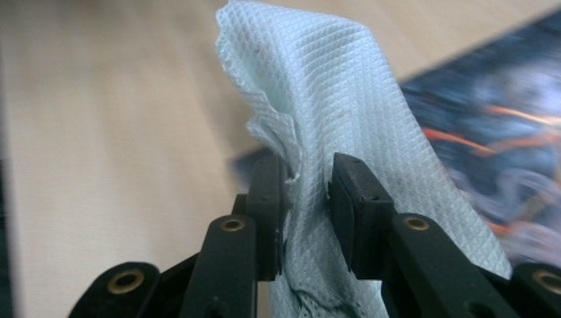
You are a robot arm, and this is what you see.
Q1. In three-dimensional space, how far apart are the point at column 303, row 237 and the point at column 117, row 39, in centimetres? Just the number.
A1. 15.3

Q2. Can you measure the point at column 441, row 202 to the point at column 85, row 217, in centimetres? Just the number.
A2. 13.5

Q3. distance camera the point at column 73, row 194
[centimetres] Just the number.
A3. 12.4

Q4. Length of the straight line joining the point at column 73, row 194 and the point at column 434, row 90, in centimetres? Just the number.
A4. 17.2

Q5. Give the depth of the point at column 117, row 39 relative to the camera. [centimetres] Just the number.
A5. 16.0

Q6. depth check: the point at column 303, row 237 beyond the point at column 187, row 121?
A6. No.

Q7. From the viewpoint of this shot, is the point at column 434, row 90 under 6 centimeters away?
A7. No.

